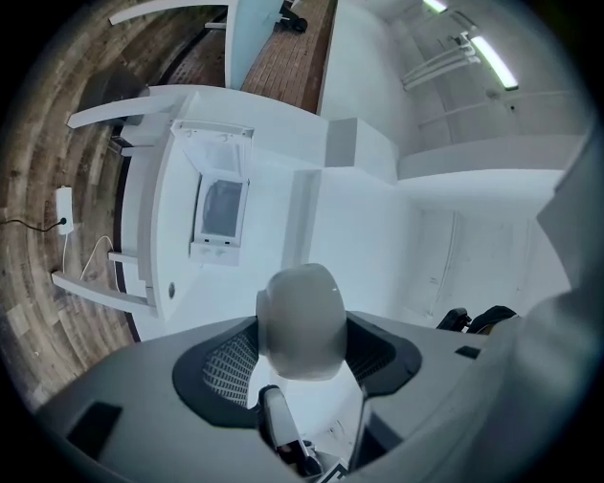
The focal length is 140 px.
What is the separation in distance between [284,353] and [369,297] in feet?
5.01

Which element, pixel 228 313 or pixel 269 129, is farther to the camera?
pixel 228 313

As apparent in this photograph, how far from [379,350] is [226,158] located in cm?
60.9

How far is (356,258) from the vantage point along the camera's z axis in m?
1.17

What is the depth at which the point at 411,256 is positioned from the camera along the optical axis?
1551 millimetres

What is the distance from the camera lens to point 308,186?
3.517 ft

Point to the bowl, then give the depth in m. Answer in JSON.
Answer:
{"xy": [302, 318], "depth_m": 0.085}

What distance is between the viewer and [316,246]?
3.291 ft

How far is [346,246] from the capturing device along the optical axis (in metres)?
1.11

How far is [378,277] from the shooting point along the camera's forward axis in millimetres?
1342

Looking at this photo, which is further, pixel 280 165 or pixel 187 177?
pixel 280 165

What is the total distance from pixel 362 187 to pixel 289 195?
592 mm

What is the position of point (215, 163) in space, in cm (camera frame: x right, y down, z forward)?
(-33.6, -30.7, 47.5)

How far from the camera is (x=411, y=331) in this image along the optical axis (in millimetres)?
60

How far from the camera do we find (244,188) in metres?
0.65

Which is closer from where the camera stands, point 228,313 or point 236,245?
point 236,245

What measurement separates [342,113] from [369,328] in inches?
57.82

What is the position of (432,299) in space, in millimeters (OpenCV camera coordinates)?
(1523, 684, 1278)
